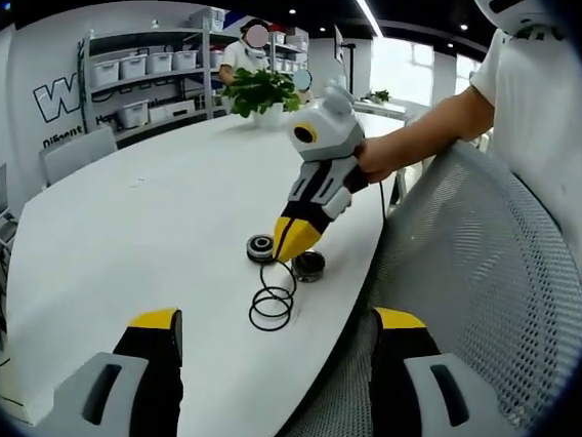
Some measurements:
the point at 277,107 ↔ the point at 447,269 distance (mm):
938
larger camera distance the point at 162,149 or the point at 225,371:
point at 162,149
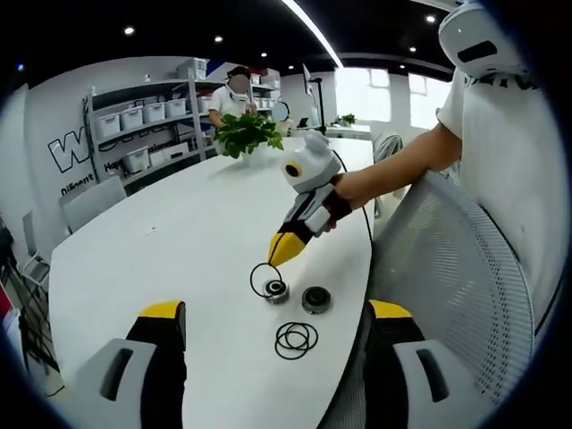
the potted plant near 246,134 ↔ the wheels near 315,299 distance (mm):
834
larger camera distance the wheels near 315,299 or the point at 180,150:
point at 180,150
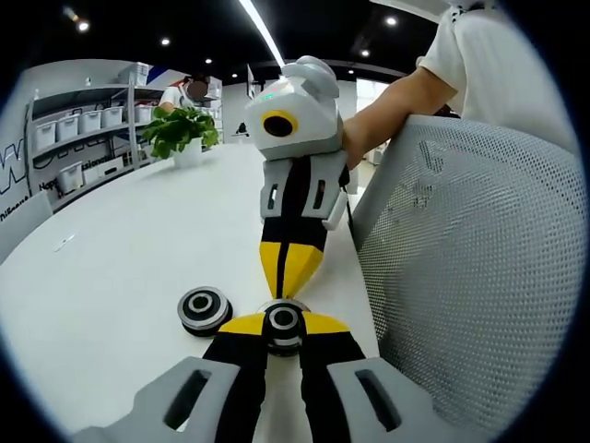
the potted plant near 180,133 ↔ the point at 176,323 distance (mm):
792
larger camera distance the point at 176,323 or the potted plant near 180,133:
potted plant near 180,133
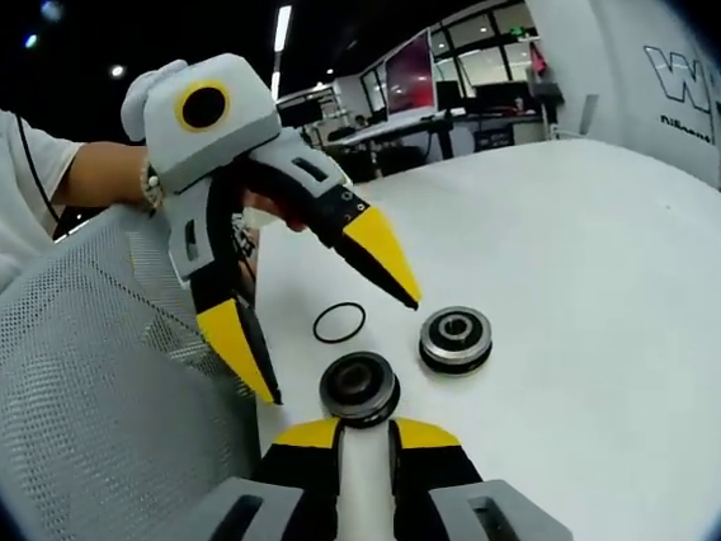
the point at 507,427 ↔ the point at 311,428 distance (mm):
94
larger camera distance the point at 208,309 or the point at 474,236:
point at 474,236
